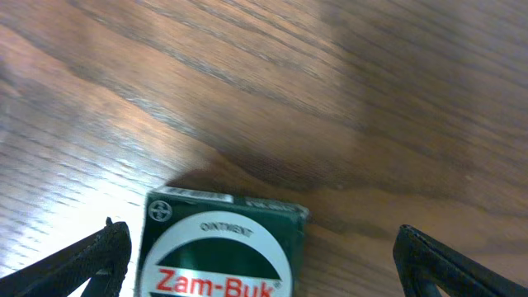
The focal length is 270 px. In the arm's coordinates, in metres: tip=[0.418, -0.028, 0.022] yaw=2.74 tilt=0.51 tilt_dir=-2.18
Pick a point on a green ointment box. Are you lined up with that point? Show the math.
Green ointment box: at (223, 240)
Spot straight below the gripper: (259, 241)
Offset right in the image: about -0.014 m
Offset up in the image: about 0.000 m
Image right, in the arm's axes = (cos(yaw), sin(yaw)) = (cos(2.74), sin(2.74)) = (-0.920, 0.391)
Image up, in the arm's axes = (-sin(yaw), cos(yaw)) = (-0.391, -0.920)
Move = offset right * image right + offset up * image up = -0.014 * (-0.920, 0.391) + 0.000 * (-0.391, -0.920) = (0.013, -0.005) m
Target = tip + move = (0.418, -0.028) + (0.013, -0.005) = (0.431, -0.033) m
Distance to move = sqrt(0.013^2 + (-0.005)^2) = 0.014 m
Lined up (within 0.02 m)? 0.014 < 0.02, so yes
